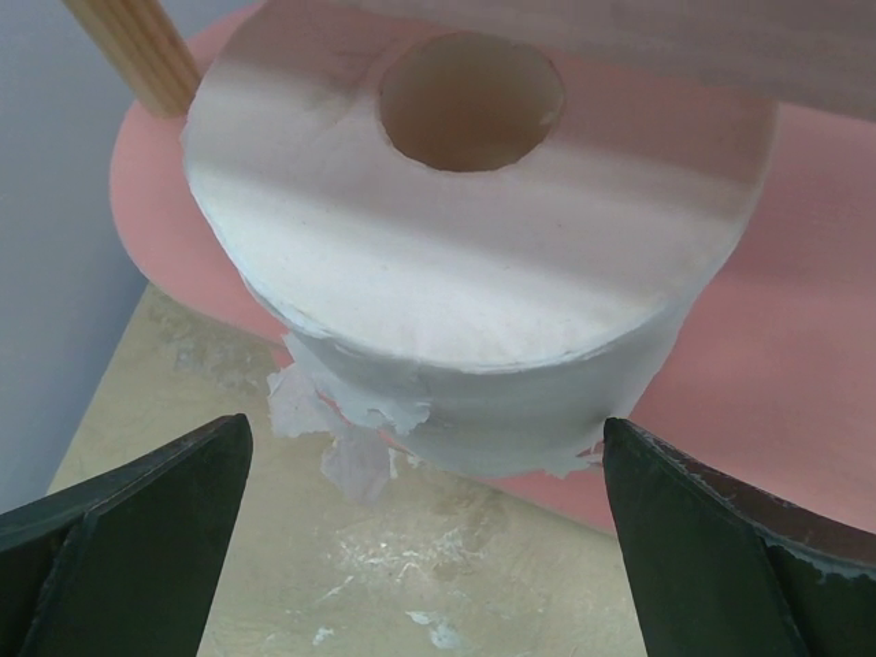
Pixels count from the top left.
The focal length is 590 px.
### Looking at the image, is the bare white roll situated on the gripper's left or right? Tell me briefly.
Right, that's it.

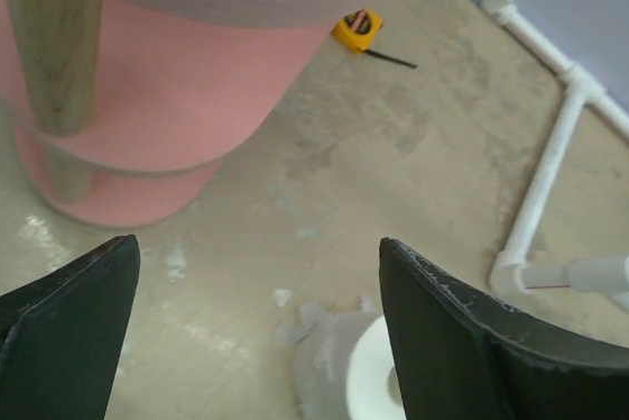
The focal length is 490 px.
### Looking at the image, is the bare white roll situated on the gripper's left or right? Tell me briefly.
Right, that's it.

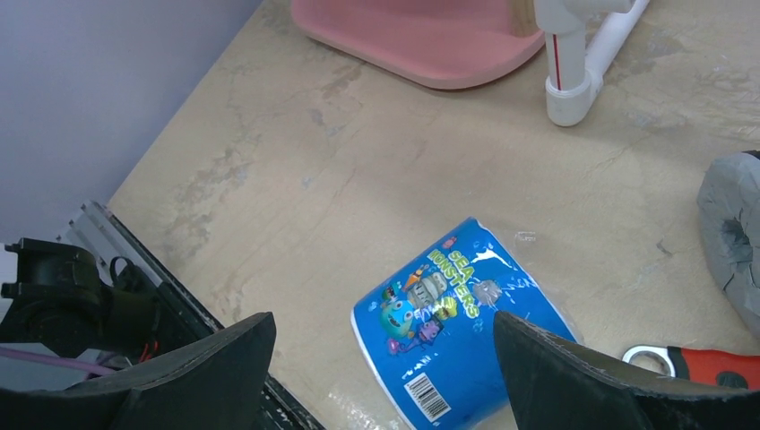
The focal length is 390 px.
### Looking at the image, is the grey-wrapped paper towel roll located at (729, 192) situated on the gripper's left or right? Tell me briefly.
Right, that's it.

